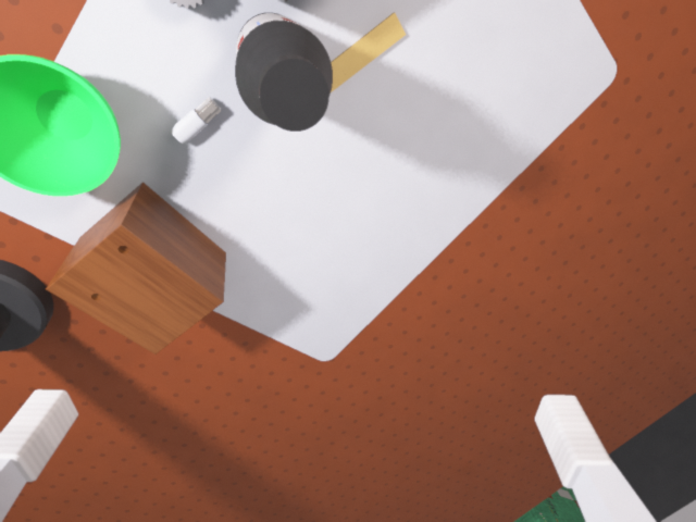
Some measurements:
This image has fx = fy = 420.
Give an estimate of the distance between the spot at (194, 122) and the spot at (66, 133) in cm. 9 cm
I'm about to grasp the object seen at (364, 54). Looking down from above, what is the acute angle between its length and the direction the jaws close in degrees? 34°
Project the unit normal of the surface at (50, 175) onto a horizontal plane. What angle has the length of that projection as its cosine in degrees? 25°
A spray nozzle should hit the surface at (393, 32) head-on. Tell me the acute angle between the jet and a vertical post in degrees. 0°
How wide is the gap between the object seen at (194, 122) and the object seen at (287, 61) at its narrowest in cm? 3 cm
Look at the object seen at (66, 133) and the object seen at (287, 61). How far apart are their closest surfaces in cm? 9 cm
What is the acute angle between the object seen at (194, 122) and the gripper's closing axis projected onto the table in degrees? 36°
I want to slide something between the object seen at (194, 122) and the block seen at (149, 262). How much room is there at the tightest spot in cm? 5 cm
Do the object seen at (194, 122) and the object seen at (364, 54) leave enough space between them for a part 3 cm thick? yes
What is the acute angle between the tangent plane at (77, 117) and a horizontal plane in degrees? 0°
